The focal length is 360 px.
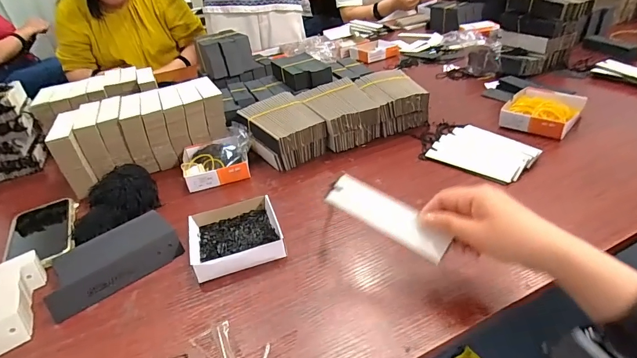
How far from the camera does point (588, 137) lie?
0.58 metres

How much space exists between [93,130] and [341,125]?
0.40 meters

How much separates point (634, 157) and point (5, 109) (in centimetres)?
98.8

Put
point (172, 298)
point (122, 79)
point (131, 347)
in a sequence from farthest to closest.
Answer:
point (122, 79) → point (172, 298) → point (131, 347)

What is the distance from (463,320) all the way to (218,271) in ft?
0.84

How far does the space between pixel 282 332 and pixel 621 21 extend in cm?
129.1

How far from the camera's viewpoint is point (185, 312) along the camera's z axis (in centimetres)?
37.5

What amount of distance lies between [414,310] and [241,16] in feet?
3.81

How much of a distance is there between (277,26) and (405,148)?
89.2cm

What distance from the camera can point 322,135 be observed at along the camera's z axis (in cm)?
60.0

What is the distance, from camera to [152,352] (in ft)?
1.12

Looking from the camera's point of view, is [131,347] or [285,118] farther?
[285,118]

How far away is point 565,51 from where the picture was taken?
81.5 cm

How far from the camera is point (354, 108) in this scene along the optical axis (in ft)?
1.94

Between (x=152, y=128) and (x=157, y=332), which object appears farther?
(x=152, y=128)

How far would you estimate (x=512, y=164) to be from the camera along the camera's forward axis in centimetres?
50.2

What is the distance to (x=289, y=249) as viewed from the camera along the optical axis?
0.43m

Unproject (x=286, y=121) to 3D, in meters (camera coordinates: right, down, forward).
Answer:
(-0.052, -0.092, 0.583)

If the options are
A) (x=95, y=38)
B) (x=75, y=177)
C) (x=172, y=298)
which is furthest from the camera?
(x=95, y=38)

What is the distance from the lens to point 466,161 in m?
0.53

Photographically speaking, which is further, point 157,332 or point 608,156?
point 608,156

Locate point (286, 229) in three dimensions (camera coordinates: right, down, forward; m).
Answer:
(-0.040, 0.064, 0.460)

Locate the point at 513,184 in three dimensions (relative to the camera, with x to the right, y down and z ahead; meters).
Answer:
(0.262, 0.007, 0.488)
